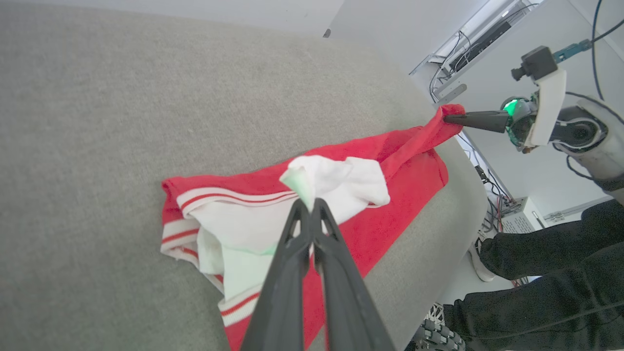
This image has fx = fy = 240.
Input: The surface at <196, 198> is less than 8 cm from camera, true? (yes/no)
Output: No
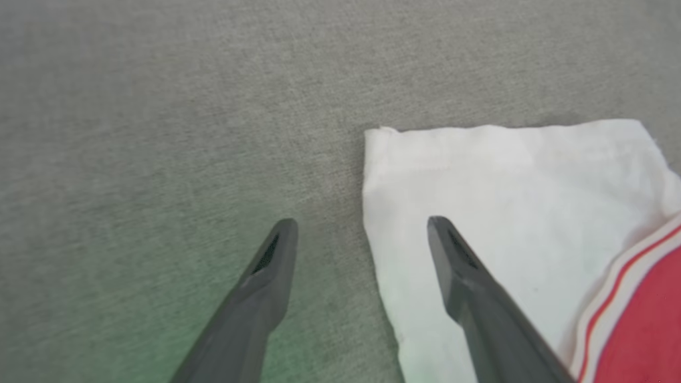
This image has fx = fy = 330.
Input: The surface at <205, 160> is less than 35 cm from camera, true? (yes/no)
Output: Yes
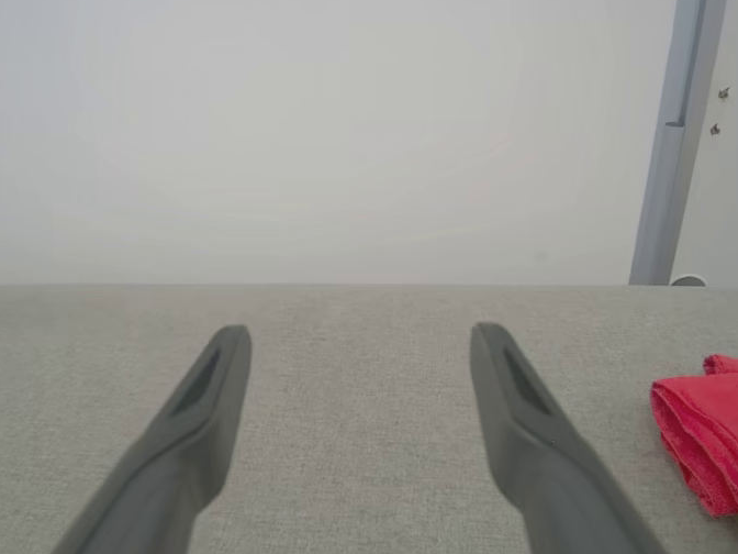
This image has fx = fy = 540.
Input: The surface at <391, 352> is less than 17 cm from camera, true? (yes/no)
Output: No
